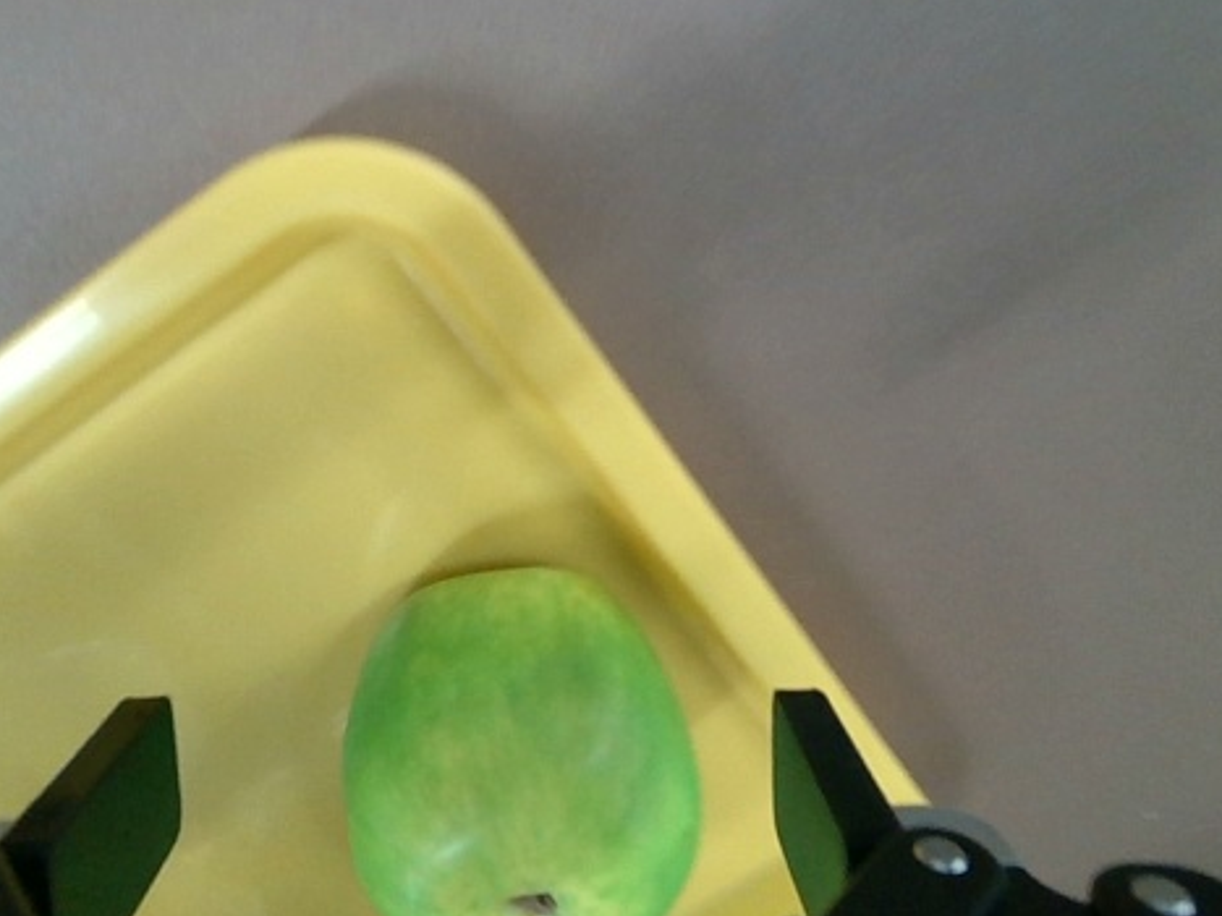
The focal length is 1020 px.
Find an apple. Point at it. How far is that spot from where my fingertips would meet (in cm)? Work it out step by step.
Where the fingertips would meet: pixel (475, 713), depth ≈ 16.4 cm
Apple: pixel (524, 760), depth ≈ 19.0 cm
Ahead = object depth - fingertip depth = 19.0 - 16.4 = 2.6 cm
Right of the fingertips ≈ 0.7 cm
Down from the fingertips ≈ 1.9 cm
Straight-line distance = sqrt(ahead^2 + right^2 + down^2) = sqrt(2.6^2 + 0.7^2 + 1.9^2) = 3.3 cm
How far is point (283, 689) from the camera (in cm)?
25.5
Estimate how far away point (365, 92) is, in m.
0.213
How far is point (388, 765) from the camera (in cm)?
19.9
